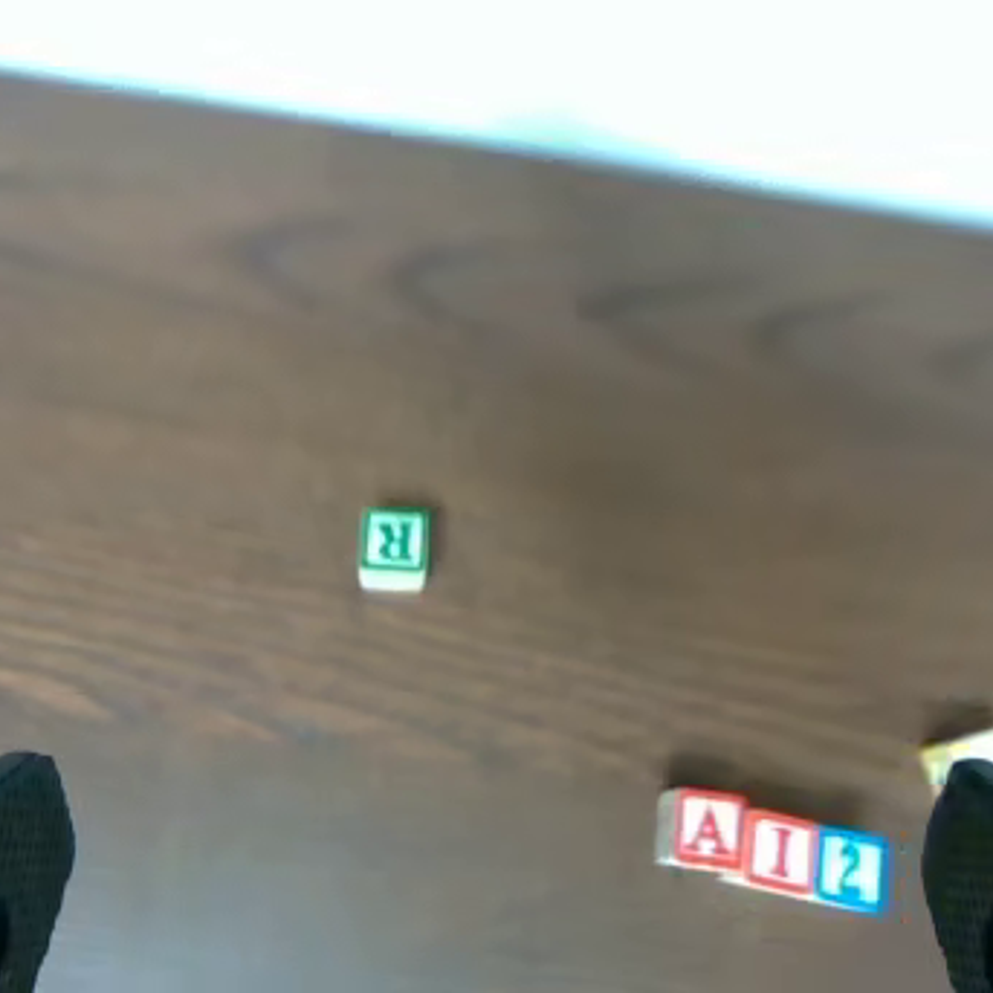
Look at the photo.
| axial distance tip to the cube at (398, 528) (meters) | 0.30 |
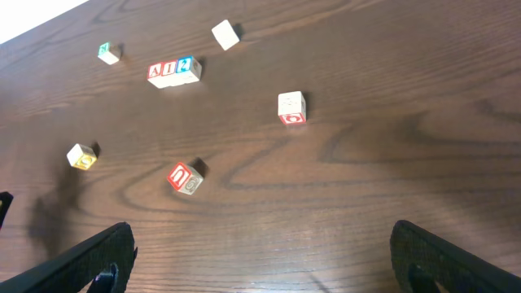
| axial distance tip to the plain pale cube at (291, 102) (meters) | 0.25 |
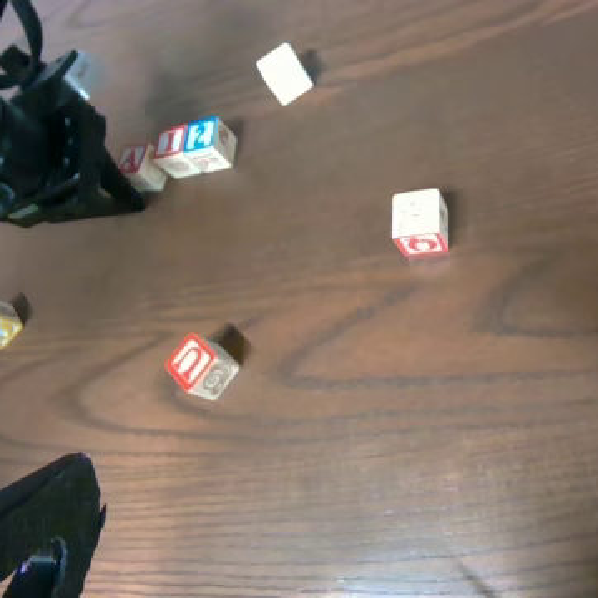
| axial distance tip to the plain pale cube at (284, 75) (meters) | 0.39 |
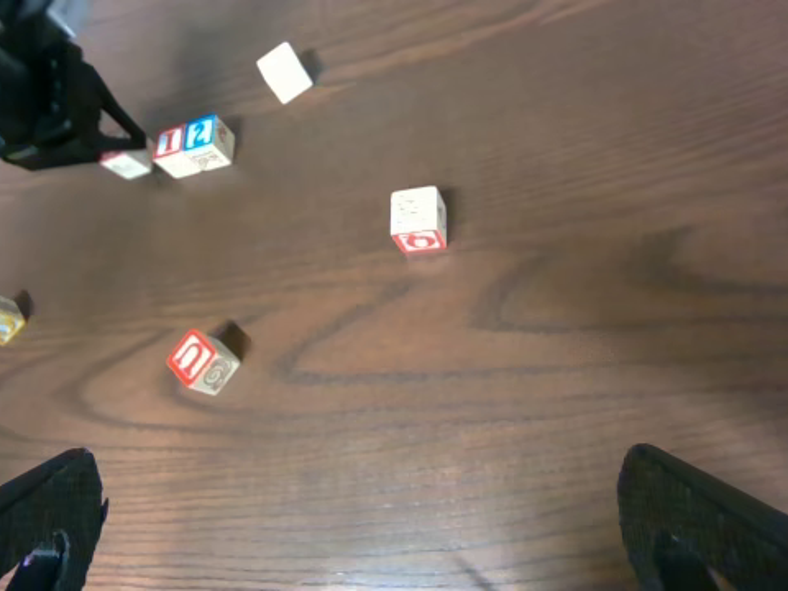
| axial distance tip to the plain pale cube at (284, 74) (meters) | 0.39 |
